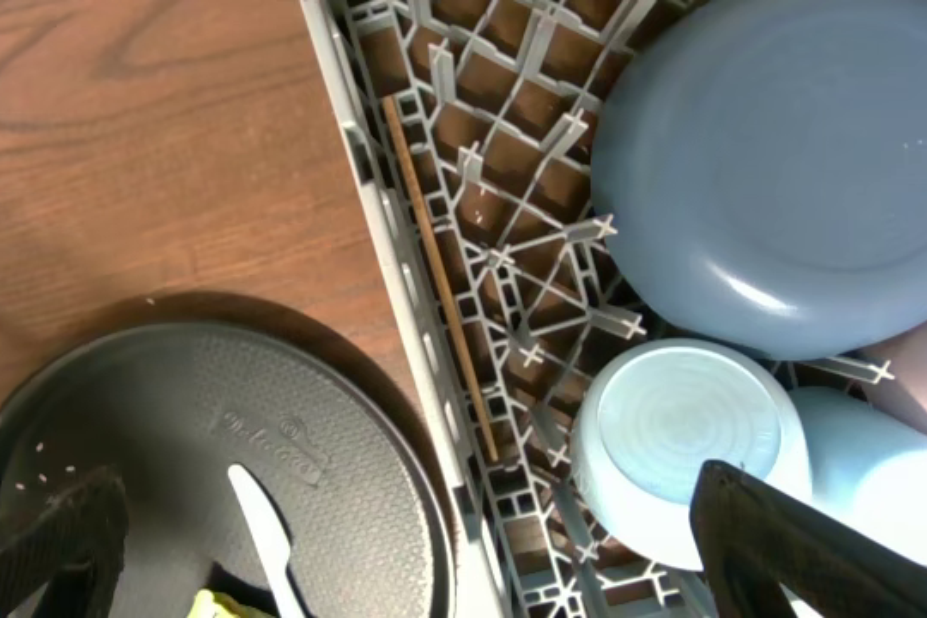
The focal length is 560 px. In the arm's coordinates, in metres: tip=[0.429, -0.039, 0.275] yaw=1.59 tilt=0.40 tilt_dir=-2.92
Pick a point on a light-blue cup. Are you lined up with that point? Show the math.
Light-blue cup: pixel (895, 481)
Spot straight below the gripper: (443, 353)
Error right in the picture ≈ 0.212 m
Error up in the picture ≈ -0.051 m
Picture right, in the arm's axes = (cos(yaw), sin(yaw)) = (cos(1.59), sin(1.59)) = (-0.019, 1.000)
Picture up, in the arm's axes = (-sin(yaw), cos(yaw)) = (-1.000, -0.019)
Move = error right × picture right + error up × picture up = 0.212 × (-0.019, 1.000) + (-0.051) × (-1.000, -0.019) = (0.047, 0.213) m
Target = tip + move = (0.429, -0.039) + (0.047, 0.213) = (0.476, 0.174) m
Length of the move = √(0.047² + 0.213²) = 0.218 m
Lined up (within 0.02 m)? 0.218 ≥ 0.02, so no
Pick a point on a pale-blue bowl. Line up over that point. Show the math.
Pale-blue bowl: pixel (689, 448)
Spot straight below the gripper: (443, 353)
Error right in the picture ≈ 0.120 m
Error up in the picture ≈ -0.039 m
Picture right, in the arm's axes = (cos(yaw), sin(yaw)) = (cos(1.59), sin(1.59)) = (-0.019, 1.000)
Picture up, in the arm's axes = (-sin(yaw), cos(yaw)) = (-1.000, -0.019)
Move = error right × picture right + error up × picture up = 0.120 × (-0.019, 1.000) + (-0.039) × (-1.000, -0.019) = (0.037, 0.121) m
Target = tip + move = (0.429, -0.039) + (0.037, 0.121) = (0.466, 0.082) m
Length of the move = √(0.037² + 0.121²) = 0.127 m
Lined up to begin with (within 0.02 m)? 0.127 ≥ 0.02, so no
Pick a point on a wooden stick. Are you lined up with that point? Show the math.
Wooden stick: pixel (443, 290)
Spot straight below the gripper: (443, 353)
Error right in the picture ≈ -0.001 m
Error up in the picture ≈ 0.035 m
Picture right, in the arm's axes = (cos(yaw), sin(yaw)) = (cos(1.59), sin(1.59)) = (-0.019, 1.000)
Picture up, in the arm's axes = (-sin(yaw), cos(yaw)) = (-1.000, -0.019)
Move = error right × picture right + error up × picture up = -0.001 × (-0.019, 1.000) + 0.035 × (-1.000, -0.019) = (-0.035, -0.002) m
Target = tip + move = (0.429, -0.039) + (-0.035, -0.002) = (0.394, -0.041) m
Length of the move = √((-0.035)² + (-0.002)²) = 0.035 m
Lined up (within 0.02 m)? 0.035 ≥ 0.02, so no
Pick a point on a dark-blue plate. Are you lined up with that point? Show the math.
Dark-blue plate: pixel (792, 172)
Spot straight below the gripper: (443, 353)
Error right in the picture ≈ 0.160 m
Error up in the picture ≈ 0.091 m
Picture right, in the arm's axes = (cos(yaw), sin(yaw)) = (cos(1.59), sin(1.59)) = (-0.019, 1.000)
Picture up, in the arm's axes = (-sin(yaw), cos(yaw)) = (-1.000, -0.019)
Move = error right × picture right + error up × picture up = 0.160 × (-0.019, 1.000) + 0.091 × (-1.000, -0.019) = (-0.094, 0.158) m
Target = tip + move = (0.429, -0.039) + (-0.094, 0.158) = (0.335, 0.119) m
Length of the move = √((-0.094)² + 0.158²) = 0.184 m
Lined up (within 0.02 m)? 0.184 ≥ 0.02, so no
